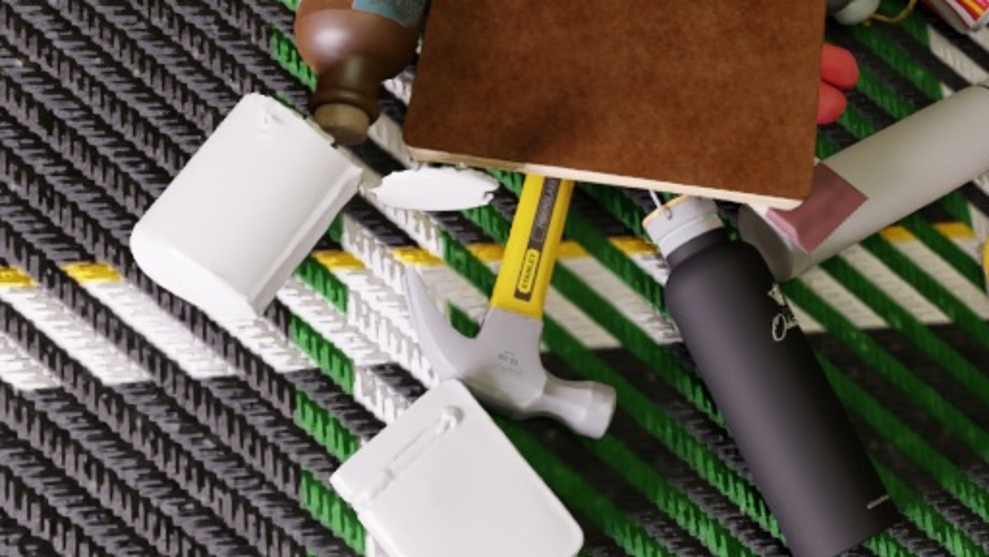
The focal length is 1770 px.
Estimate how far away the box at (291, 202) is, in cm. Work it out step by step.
Edge pixels: (195, 306), (472, 169)
True size ≈ 15.8 cm
Size in the image = √((472 − 195)² + (306 − 169)²) = 309 px
Distance = focal length × true size / size in the image = 1770 × 15.8 / 309 = 90.5 cm
